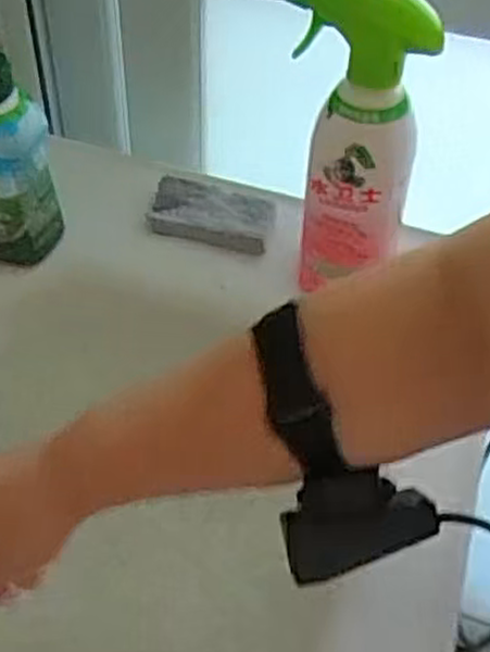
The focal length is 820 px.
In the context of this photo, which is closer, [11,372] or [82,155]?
[11,372]

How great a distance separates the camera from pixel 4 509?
1.298ft

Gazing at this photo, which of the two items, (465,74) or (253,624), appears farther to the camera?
(465,74)

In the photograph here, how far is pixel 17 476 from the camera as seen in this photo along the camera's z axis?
396mm

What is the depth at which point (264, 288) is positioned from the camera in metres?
0.60

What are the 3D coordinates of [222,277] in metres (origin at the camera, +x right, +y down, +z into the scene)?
(-0.017, -0.037, 0.605)

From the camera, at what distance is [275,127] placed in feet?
2.04

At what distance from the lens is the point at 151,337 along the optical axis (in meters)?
0.59

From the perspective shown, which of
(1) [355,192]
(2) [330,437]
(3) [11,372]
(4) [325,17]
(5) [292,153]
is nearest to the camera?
(2) [330,437]

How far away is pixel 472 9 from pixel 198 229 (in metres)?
0.25

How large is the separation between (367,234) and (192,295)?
0.463ft

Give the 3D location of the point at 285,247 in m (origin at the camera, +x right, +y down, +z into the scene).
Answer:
(0.030, -0.060, 0.614)

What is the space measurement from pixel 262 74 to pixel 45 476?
1.099ft

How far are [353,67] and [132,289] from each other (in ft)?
0.76

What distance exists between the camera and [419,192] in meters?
0.64

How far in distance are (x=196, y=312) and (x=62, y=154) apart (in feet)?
0.60

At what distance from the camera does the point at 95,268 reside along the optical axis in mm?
603

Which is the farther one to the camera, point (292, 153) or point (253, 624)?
point (292, 153)

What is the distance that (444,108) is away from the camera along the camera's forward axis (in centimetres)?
60.4

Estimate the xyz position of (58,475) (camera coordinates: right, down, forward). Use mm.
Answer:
(-88, 69, 395)

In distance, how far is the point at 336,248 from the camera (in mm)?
550

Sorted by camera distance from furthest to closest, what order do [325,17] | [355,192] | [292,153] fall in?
[292,153], [355,192], [325,17]

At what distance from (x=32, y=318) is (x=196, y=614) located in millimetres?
225
